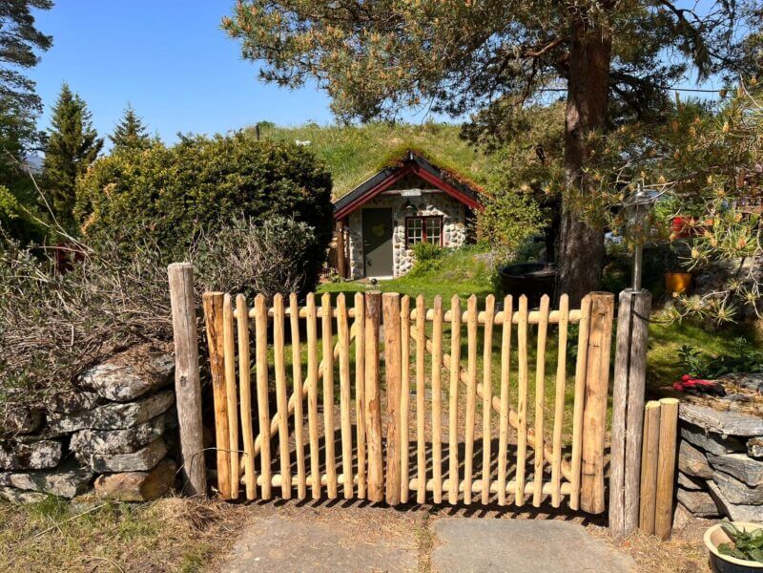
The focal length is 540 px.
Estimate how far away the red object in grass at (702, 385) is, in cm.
359.0
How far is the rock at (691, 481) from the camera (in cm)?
331.8
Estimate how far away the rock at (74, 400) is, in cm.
334.4
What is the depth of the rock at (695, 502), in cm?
327.7
